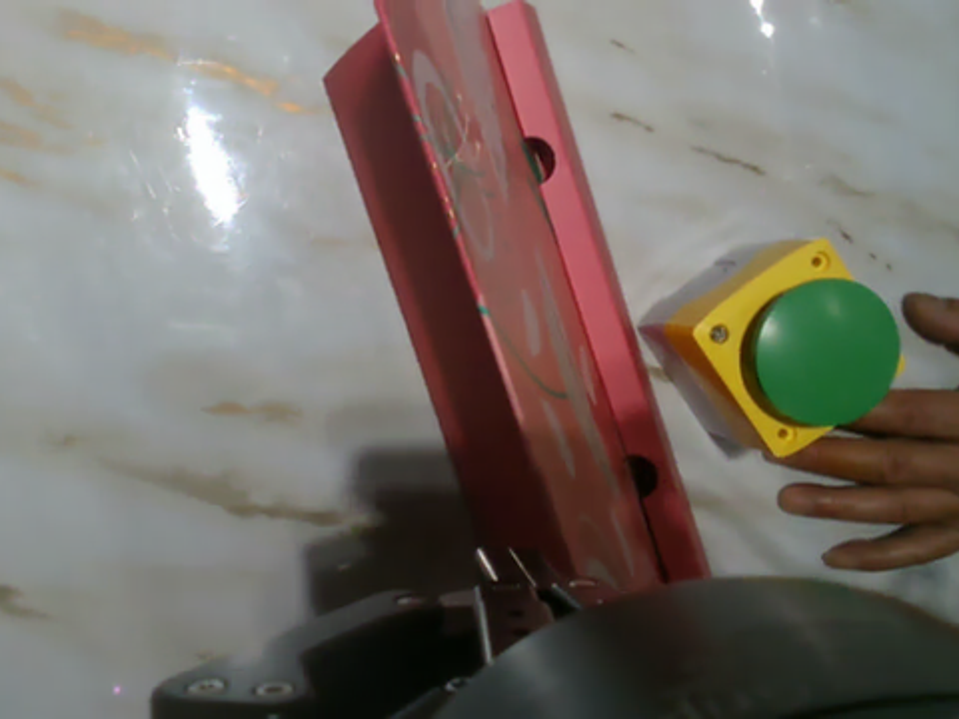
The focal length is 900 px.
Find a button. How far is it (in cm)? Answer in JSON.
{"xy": [826, 330], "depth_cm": 36.5}
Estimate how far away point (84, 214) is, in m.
0.42
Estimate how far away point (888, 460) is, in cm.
43.1
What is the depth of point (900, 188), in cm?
45.3
